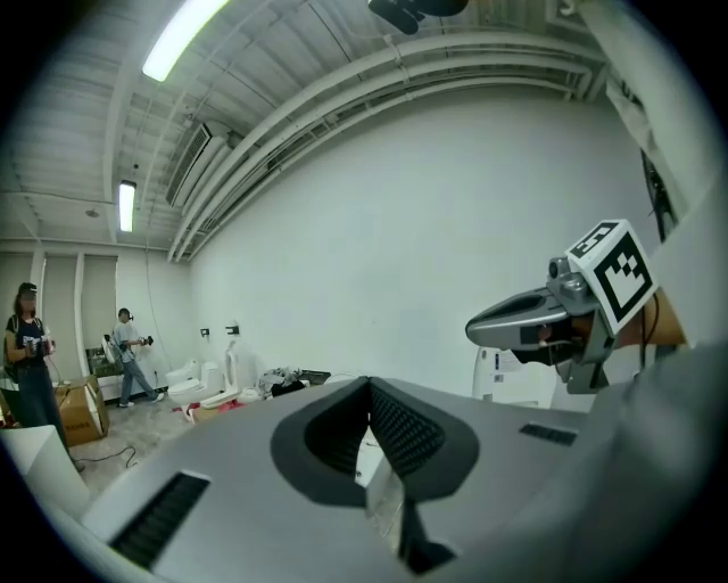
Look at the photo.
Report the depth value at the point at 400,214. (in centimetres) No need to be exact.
Roughly 96 centimetres.

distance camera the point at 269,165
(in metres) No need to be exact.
Roughly 1.38 metres.

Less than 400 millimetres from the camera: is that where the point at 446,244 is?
No.

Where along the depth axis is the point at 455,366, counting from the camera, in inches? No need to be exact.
Roughly 32 inches.

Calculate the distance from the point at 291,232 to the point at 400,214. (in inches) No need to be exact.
Roughly 36 inches.

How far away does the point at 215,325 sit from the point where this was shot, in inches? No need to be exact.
Roughly 81 inches.

